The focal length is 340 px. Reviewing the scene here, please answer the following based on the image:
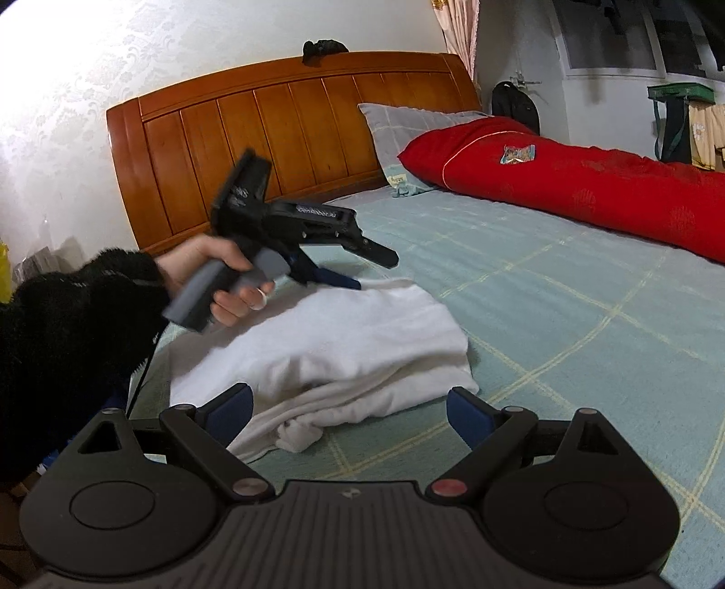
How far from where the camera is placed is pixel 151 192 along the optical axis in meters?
0.812

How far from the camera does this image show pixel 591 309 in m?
0.266

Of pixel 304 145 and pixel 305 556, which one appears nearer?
pixel 305 556

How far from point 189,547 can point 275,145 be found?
1074mm

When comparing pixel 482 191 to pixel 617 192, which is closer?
pixel 617 192

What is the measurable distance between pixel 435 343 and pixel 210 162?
3.055ft

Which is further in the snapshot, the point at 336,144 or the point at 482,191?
the point at 336,144

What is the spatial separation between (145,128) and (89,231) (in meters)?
0.383

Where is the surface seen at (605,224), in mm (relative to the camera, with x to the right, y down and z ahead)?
(420, -145, 435)

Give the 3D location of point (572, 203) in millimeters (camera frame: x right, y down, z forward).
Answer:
(384, -189, 479)

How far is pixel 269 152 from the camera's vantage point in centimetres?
93.1

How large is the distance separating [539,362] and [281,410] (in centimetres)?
18.8

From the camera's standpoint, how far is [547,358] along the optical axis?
226 mm

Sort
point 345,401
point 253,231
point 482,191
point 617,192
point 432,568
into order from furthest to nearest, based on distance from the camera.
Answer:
point 482,191 → point 617,192 → point 253,231 → point 345,401 → point 432,568

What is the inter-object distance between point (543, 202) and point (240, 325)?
0.568 meters

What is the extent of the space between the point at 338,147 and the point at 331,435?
3.341 ft

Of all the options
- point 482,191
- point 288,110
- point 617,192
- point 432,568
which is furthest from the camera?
point 288,110

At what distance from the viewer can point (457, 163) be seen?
29.87 inches

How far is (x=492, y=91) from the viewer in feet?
4.434

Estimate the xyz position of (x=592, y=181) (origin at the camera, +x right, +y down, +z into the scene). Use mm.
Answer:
(419, -230, 450)

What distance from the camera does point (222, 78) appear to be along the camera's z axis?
815 mm

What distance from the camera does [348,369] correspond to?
21.1 centimetres

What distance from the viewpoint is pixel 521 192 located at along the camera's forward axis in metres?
0.587
